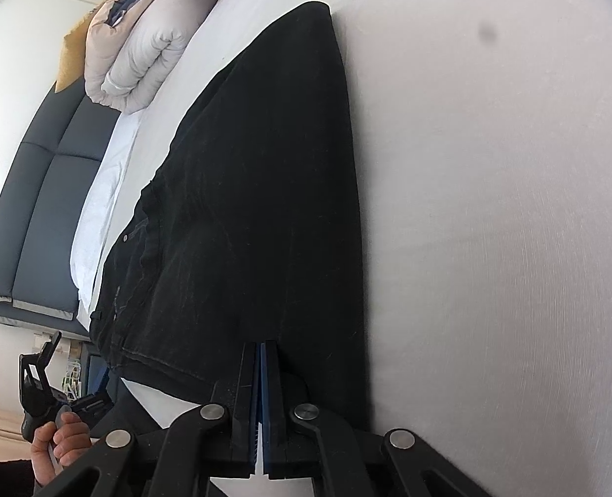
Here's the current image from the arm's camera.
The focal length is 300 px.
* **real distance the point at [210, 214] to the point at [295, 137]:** 3.2 inches
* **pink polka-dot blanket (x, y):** pink polka-dot blanket not visible
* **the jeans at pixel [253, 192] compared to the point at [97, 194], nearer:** the jeans at pixel [253, 192]
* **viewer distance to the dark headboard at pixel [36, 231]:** 52.2 inches
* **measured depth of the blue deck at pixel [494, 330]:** not visible
